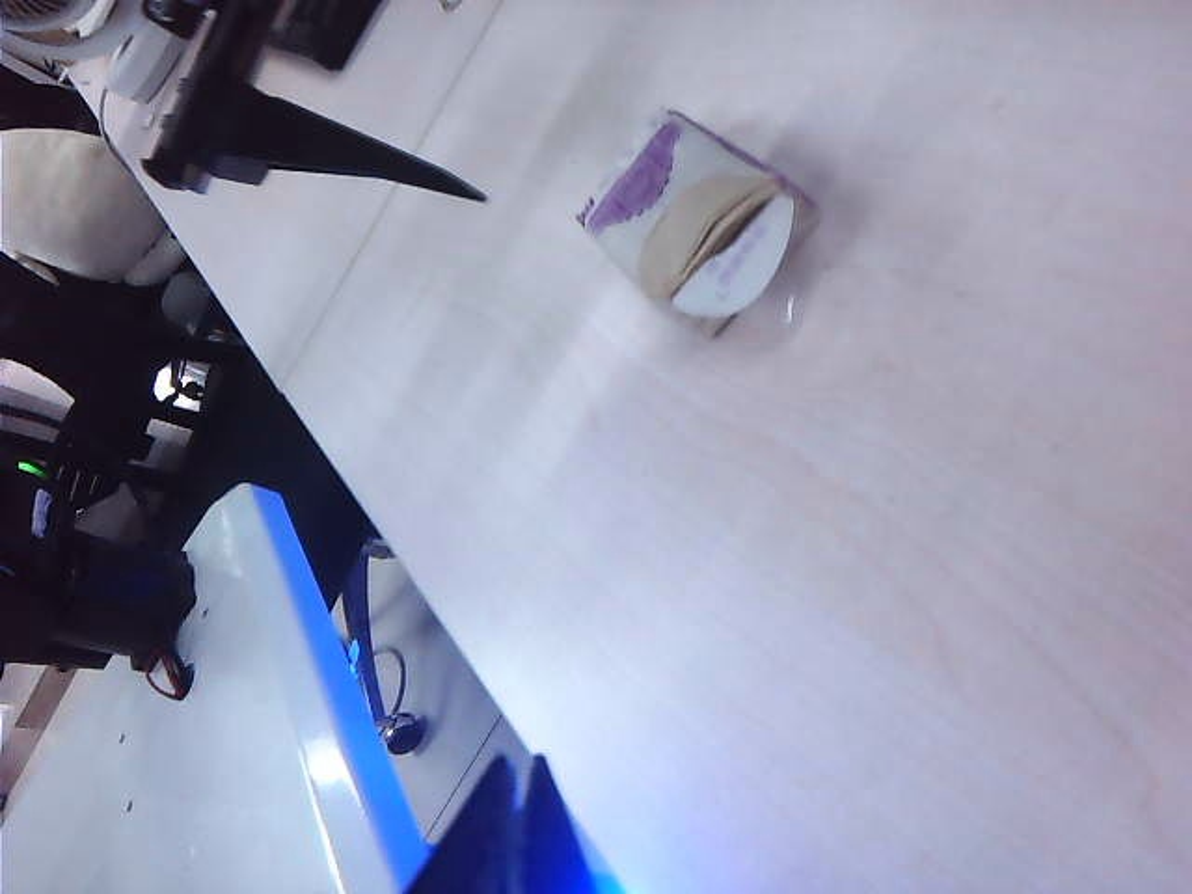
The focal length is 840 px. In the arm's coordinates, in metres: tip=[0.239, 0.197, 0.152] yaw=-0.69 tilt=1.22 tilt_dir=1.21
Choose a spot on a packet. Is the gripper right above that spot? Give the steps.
Packet: pixel (701, 224)
Spot straight below the gripper: (976, 868)
Gap right in the picture: about -0.033 m
Gap up in the picture: about 0.177 m
Picture right, in the arm's axes = (cos(yaw), sin(yaw)) = (cos(-0.69), sin(-0.69)) = (0.771, -0.637)
Picture up, in the arm's axes = (-sin(yaw), cos(yaw)) = (0.637, 0.771)
Move = gap right * picture right + gap up * picture up = -0.033 * (0.771, -0.637) + 0.177 * (0.637, 0.771) = (0.087, 0.157) m
Goal = tip + move = (0.239, 0.197) + (0.087, 0.157) = (0.326, 0.354) m
Length of the move = sqrt(0.087^2 + 0.157^2) = 0.179 m
Lined up (within 0.02 m)? 0.179 >= 0.02, so no
